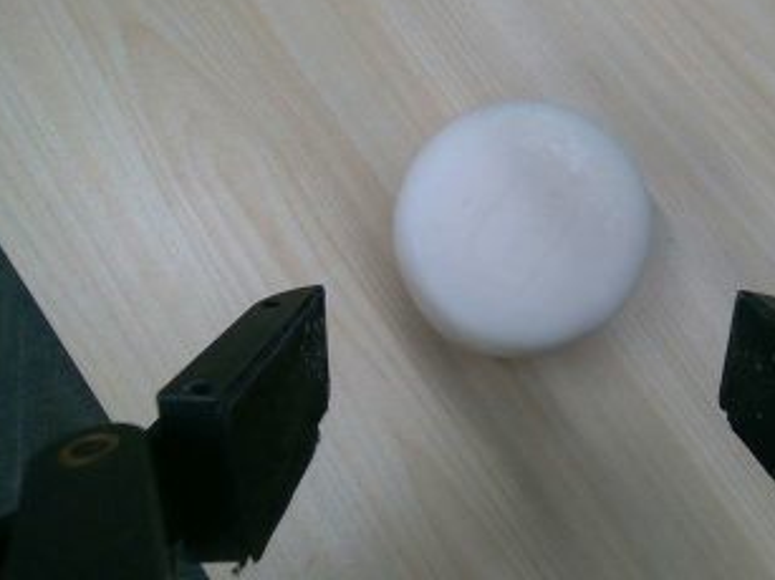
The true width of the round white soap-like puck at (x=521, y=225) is 63 mm.
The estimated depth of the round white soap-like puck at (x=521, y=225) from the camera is 131 mm.
